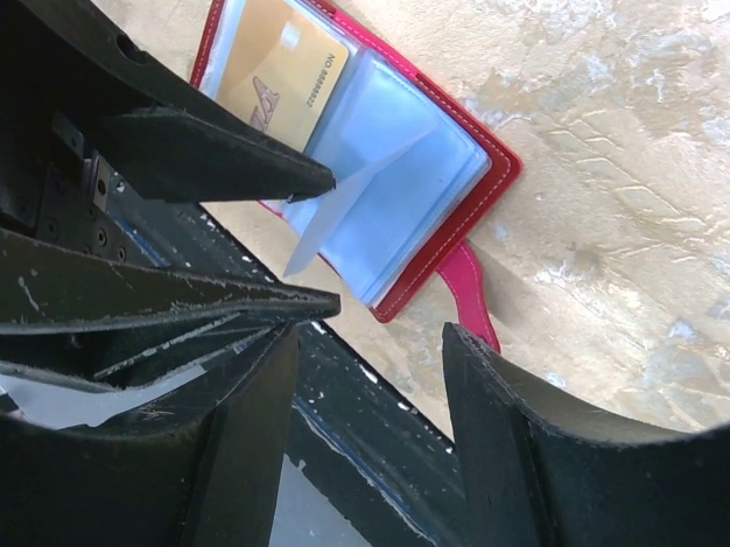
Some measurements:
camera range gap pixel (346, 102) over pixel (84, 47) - 8 cm
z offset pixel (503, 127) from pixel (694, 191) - 3 cm
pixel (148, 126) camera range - 14 cm
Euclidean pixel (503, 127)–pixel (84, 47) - 14 cm
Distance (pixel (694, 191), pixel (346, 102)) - 13 cm
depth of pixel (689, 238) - 15 cm
